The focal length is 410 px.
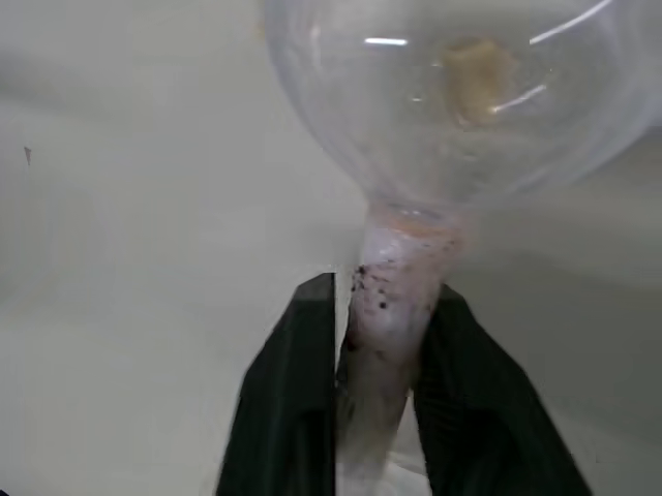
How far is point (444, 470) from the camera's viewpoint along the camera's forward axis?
6.7cm

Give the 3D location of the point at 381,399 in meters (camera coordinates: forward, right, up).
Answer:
(0.076, 0.010, -0.028)

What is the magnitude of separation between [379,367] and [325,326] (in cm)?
1.3

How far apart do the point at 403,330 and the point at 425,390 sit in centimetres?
1.2

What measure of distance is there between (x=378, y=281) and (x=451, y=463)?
3.1 centimetres

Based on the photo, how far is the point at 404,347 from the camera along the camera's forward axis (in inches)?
2.91

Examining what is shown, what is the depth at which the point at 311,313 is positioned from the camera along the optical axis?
7.4 centimetres

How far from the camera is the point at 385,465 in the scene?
3.30 inches

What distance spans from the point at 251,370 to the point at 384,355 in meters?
0.024

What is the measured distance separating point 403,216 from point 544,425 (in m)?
0.039

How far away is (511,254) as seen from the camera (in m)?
0.092

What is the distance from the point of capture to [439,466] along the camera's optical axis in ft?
0.224

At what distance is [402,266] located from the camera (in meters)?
0.070

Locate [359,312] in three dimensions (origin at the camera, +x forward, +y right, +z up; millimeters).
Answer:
(74, 6, -12)

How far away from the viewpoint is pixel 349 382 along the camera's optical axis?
0.077 meters

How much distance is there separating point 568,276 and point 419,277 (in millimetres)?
44

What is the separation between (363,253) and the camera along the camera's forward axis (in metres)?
0.073

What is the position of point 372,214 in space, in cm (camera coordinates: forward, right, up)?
(7.4, 0.9, 0.6)
